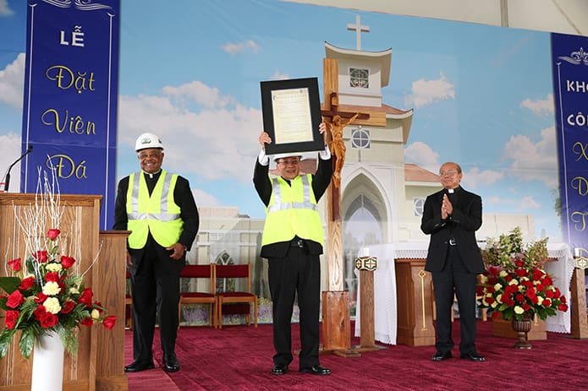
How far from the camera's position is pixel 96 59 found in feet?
23.5

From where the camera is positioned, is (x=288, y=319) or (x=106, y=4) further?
(x=106, y=4)

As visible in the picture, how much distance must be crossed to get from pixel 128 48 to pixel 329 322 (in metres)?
4.56

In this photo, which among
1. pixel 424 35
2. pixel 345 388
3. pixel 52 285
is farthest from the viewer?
pixel 424 35

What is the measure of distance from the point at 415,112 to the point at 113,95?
4.11m

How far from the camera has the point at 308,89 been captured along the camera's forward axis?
4031 millimetres

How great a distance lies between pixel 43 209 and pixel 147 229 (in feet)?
3.45

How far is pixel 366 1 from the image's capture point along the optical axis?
899 cm

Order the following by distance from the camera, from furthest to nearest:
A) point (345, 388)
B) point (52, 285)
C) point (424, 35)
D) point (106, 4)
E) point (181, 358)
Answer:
1. point (424, 35)
2. point (106, 4)
3. point (181, 358)
4. point (345, 388)
5. point (52, 285)

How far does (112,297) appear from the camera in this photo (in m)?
3.29

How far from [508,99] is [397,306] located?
15.5ft

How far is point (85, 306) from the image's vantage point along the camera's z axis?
279 cm

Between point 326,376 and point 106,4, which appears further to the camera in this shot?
point 106,4

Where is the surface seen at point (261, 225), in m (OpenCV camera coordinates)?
(-0.41, 0.39, 7.77)

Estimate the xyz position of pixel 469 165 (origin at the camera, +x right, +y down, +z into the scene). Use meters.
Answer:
(2.50, -0.42, 8.60)

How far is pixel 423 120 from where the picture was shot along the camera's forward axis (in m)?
8.60

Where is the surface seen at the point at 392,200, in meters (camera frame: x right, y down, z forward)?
(1.38, 0.07, 8.52)

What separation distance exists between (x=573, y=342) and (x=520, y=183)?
3.85m

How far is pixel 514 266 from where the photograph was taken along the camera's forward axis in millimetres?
5141

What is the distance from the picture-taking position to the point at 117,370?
10.8ft

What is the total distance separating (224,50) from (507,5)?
4695 mm

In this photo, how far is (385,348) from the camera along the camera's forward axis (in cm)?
499
